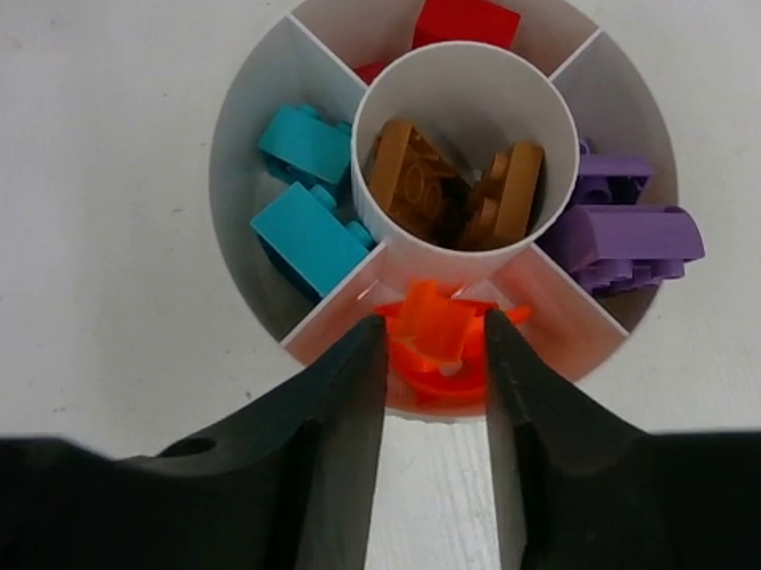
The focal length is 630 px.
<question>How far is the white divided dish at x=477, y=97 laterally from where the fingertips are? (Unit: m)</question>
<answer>right by 0.01 metres</answer>
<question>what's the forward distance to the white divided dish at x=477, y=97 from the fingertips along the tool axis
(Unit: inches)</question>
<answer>3 inches</answer>
